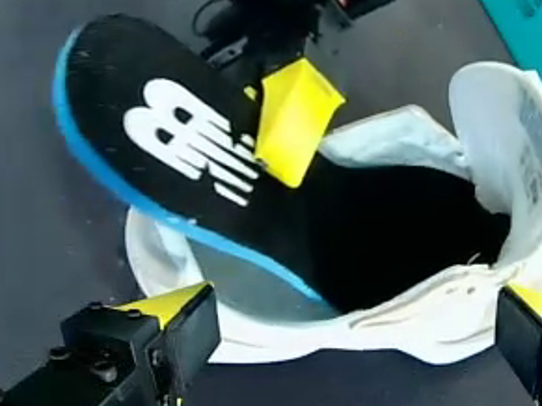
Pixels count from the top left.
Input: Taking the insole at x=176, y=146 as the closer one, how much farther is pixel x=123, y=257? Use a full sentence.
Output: Seen from the camera, pixel x=123, y=257 lies further off than the insole at x=176, y=146 by about 13.0 cm.
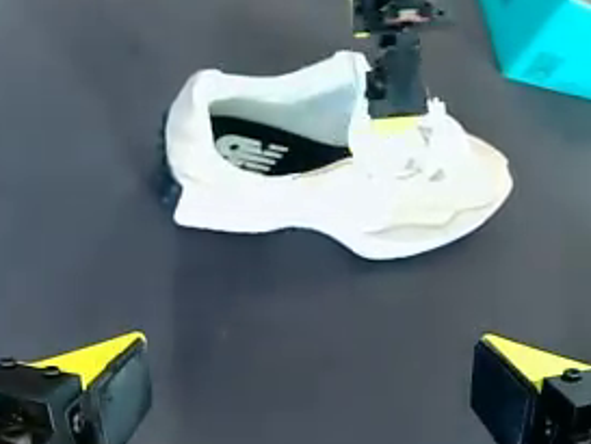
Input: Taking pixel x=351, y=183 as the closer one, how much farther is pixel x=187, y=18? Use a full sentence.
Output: Seen from the camera, pixel x=187, y=18 lies further off than pixel x=351, y=183 by about 14.2 cm.
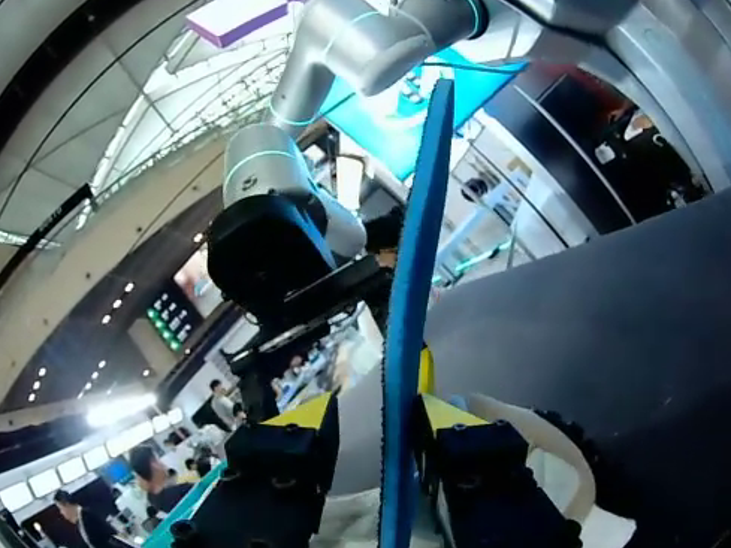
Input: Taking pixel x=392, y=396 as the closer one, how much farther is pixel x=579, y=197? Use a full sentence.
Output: Seen from the camera, pixel x=579, y=197 lies further off than pixel x=392, y=396 by about 146.2 cm.
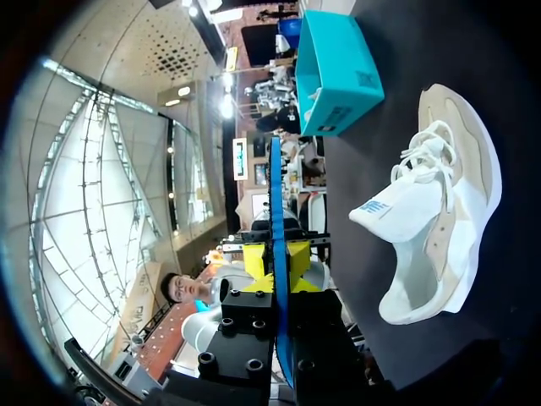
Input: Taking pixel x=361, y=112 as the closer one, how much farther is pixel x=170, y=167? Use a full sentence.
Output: Seen from the camera, pixel x=170, y=167 lies further off than pixel x=361, y=112 by about 481.2 cm.
